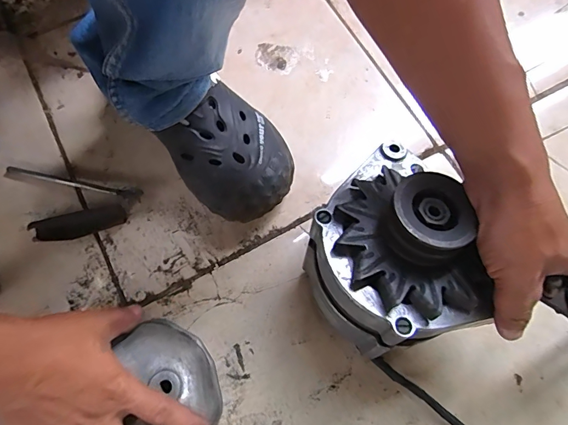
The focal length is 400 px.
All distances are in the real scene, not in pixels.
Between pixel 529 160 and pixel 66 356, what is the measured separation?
314 mm

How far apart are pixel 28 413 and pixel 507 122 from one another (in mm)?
345

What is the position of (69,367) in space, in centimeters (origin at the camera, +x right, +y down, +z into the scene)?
(-14.1, 10.2, 26.0)

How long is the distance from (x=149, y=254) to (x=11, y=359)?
21.0 cm

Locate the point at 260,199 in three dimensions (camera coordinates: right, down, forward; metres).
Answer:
(-0.025, -0.014, 0.412)

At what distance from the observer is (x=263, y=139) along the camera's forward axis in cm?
43.5

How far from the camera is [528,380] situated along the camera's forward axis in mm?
380

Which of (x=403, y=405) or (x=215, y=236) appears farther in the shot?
(x=215, y=236)

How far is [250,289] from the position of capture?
0.426 meters

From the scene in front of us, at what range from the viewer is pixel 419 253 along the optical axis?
0.903 feet

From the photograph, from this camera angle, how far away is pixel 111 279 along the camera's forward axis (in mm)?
435

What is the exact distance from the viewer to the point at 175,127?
16.42 inches

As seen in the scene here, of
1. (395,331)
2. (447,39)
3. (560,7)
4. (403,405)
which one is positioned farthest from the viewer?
(560,7)

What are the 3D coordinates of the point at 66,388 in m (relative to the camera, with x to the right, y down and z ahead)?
(-0.142, 0.115, 0.259)

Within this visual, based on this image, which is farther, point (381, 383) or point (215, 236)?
point (215, 236)

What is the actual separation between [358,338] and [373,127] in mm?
262

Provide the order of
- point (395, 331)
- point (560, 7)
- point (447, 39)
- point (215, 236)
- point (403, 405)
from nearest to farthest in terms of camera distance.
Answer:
point (447, 39), point (395, 331), point (403, 405), point (215, 236), point (560, 7)

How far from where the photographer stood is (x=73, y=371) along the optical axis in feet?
0.859

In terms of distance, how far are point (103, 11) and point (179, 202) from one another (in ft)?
0.683

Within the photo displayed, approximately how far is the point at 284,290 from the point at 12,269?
304mm

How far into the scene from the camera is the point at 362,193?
328 mm

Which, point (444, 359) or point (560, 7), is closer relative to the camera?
point (444, 359)

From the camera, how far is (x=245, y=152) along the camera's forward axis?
422 millimetres
